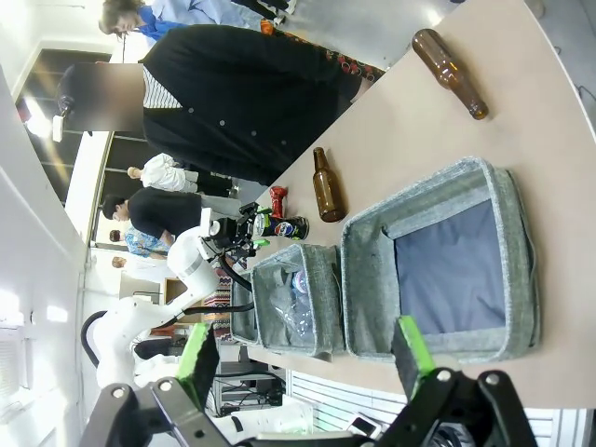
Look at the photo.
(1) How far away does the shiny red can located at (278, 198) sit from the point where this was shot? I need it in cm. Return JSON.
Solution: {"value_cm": 98.5}
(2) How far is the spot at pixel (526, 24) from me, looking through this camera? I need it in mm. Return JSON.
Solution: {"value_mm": 315}
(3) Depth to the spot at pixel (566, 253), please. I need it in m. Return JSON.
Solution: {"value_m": 0.281}
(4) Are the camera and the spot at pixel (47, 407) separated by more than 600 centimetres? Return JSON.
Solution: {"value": false}
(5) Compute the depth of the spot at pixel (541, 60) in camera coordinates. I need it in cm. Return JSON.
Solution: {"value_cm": 30.4}
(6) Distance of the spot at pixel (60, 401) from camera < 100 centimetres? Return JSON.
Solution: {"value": false}
